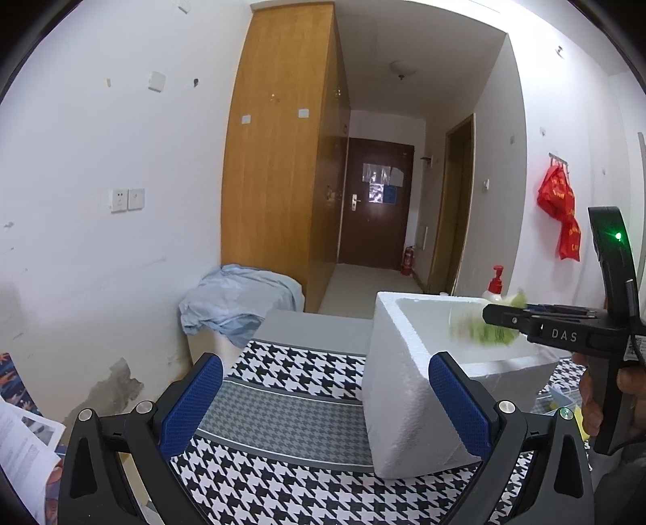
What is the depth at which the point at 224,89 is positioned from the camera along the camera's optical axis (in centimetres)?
108.1

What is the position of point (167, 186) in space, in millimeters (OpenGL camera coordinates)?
(-718, 430, -906)

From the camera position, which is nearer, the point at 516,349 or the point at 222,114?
the point at 516,349

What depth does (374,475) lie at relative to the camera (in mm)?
213

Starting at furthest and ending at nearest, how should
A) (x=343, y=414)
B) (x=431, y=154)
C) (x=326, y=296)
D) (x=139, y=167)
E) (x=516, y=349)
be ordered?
(x=431, y=154)
(x=326, y=296)
(x=139, y=167)
(x=343, y=414)
(x=516, y=349)

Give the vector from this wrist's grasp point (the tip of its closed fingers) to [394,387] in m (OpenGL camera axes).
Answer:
(0.063, -0.062, -0.075)

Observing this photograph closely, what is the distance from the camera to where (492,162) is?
4.644 feet

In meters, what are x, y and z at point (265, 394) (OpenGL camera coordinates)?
(-0.088, -0.167, -0.331)

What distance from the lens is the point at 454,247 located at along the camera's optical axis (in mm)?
2449

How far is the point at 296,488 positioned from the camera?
194mm

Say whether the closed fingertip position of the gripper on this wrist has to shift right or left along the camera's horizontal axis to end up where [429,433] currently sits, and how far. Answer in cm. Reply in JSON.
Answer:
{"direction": "right", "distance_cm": 9.0}

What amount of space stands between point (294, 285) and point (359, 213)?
2.662m

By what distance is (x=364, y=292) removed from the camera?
2.884 meters

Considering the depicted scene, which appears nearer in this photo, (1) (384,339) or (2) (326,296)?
(1) (384,339)

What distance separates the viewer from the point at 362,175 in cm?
357.6

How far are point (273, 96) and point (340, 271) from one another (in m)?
2.668

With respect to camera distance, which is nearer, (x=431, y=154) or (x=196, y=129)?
(x=196, y=129)

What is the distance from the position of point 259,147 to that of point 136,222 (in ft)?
2.784

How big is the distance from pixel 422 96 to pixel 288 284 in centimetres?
293.9

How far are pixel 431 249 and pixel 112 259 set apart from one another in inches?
121.52

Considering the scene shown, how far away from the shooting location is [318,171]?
1.426 m

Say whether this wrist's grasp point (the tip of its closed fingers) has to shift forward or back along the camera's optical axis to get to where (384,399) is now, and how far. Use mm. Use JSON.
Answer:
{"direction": "forward", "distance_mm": 101}

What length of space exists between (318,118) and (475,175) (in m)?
1.426

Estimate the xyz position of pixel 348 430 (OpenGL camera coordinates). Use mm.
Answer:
(30, -194, -281)

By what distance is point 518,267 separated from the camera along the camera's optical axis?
118.6cm

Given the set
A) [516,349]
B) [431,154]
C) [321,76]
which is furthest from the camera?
[431,154]

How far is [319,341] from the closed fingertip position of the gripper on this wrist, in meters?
0.367
